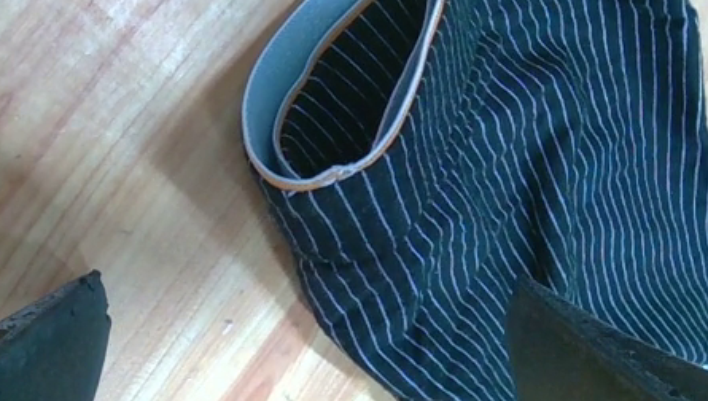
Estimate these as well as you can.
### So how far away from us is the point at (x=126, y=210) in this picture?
It's 5.9 inches away.

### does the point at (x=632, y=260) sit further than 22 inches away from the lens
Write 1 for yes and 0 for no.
0

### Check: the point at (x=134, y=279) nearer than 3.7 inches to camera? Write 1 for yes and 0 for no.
0

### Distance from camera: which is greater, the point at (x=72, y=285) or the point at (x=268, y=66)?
The point at (x=268, y=66) is the farther one.

